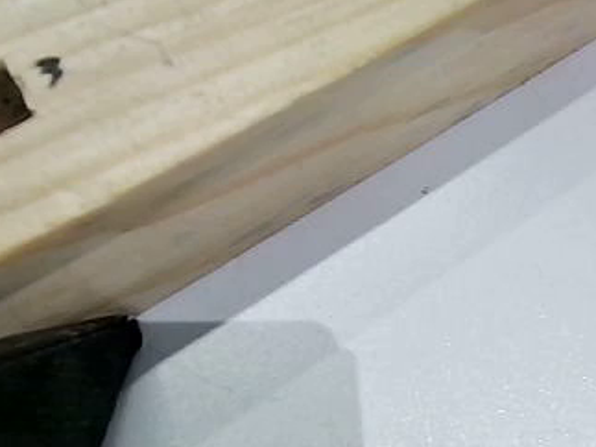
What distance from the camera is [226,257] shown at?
10.9 centimetres

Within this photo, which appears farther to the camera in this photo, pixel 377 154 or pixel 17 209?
pixel 377 154

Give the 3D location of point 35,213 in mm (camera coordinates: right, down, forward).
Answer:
(-33, -1, 80)

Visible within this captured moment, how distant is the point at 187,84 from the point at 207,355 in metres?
0.05

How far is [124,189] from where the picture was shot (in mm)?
81

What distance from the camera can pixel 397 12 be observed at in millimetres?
95

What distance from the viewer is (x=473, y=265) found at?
0.349 feet

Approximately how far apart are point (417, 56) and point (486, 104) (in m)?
0.04

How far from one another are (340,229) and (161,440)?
0.166ft

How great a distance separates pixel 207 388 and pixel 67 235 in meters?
0.04

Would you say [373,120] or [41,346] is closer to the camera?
[41,346]

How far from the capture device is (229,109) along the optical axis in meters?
0.09

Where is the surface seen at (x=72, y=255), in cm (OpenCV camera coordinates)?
(-3.1, 0.5, 8.4)

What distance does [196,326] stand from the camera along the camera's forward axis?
0.11 meters

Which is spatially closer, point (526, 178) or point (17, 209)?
point (17, 209)

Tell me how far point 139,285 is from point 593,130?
0.10 m

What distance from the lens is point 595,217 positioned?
109 millimetres

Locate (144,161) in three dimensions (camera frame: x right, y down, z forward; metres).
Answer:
(-0.020, -0.008, 0.083)

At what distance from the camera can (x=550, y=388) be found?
0.09 meters

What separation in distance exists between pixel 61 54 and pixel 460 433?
0.280ft

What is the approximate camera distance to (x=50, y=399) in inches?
3.07
